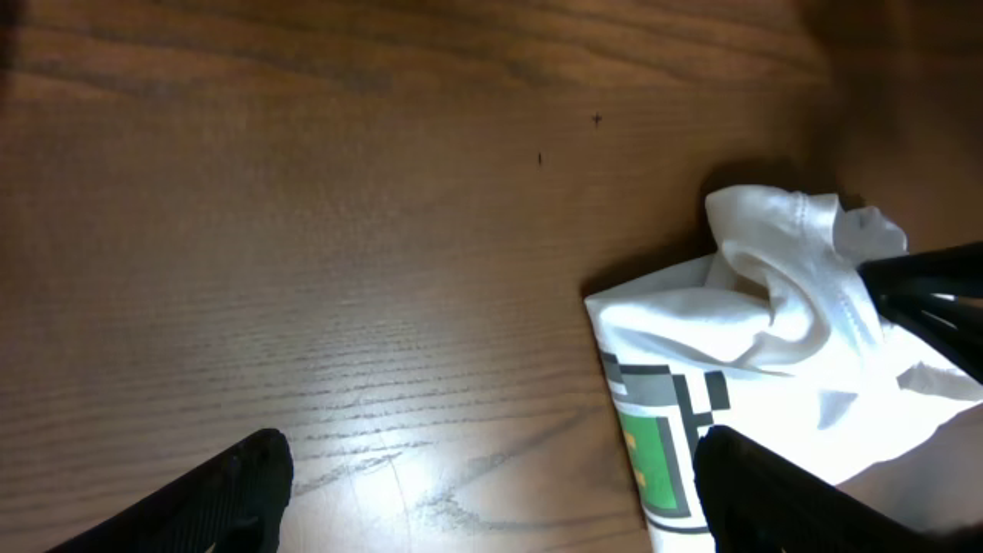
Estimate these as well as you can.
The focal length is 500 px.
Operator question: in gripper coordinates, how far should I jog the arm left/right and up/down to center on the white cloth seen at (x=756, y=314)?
right: 13 centimetres / down: 5 centimetres

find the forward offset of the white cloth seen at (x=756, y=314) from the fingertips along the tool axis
14 centimetres

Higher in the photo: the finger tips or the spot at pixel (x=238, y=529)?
the finger tips

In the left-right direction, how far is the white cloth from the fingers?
right: 13 centimetres

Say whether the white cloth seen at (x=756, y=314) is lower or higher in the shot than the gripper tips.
higher

